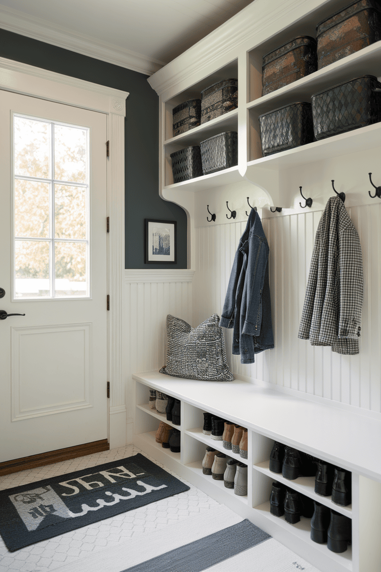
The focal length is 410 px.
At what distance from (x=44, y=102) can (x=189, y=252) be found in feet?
4.45

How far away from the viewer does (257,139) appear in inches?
86.6

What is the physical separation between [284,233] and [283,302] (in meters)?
0.38

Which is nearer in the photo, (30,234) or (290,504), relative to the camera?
(290,504)

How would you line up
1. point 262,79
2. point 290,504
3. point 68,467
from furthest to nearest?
point 68,467
point 262,79
point 290,504

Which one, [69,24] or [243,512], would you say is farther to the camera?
[69,24]

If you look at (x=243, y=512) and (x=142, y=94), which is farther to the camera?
(x=142, y=94)

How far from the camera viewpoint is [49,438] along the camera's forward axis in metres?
2.54

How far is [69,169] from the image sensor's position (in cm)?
258

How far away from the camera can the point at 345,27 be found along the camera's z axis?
166 cm

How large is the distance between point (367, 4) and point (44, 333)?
7.45 feet

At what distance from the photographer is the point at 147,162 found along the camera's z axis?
2.89 m

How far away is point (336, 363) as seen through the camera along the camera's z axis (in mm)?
2041

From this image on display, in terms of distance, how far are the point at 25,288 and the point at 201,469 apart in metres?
1.44

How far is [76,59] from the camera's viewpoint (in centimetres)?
259

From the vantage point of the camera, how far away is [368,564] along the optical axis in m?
1.49

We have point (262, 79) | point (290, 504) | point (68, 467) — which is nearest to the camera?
point (290, 504)

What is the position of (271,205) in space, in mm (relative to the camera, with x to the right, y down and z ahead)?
(448, -445, 2295)

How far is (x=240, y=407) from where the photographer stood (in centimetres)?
207

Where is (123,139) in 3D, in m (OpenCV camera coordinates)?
(-0.45, -0.98, 2.77)

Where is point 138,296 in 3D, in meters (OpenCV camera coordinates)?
(-0.36, 0.07, 2.85)

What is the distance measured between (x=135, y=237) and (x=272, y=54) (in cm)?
139

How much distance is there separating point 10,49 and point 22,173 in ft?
2.26
